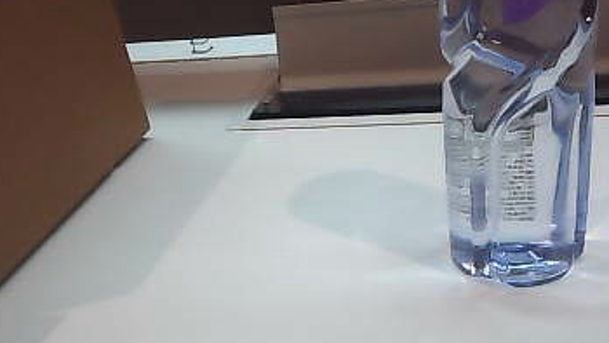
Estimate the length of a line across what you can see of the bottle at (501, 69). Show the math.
Physical span ≈ 5.6 cm
Edge pixels: (449, 69), (594, 69)
Span in pixels = 594 - 449 = 145 px
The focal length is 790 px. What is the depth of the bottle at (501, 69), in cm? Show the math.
Distance from the camera = focal length × physical span / span in pixels = 790 × 5.6 / 145 = 30.5 cm
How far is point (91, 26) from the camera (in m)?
0.491
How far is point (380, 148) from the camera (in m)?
0.500
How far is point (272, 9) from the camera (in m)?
0.610
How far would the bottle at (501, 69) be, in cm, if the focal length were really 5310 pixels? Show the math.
Distance from the camera = focal length × physical span / span in pixels = 5310 × 5.6 / 145 = 205.1 cm
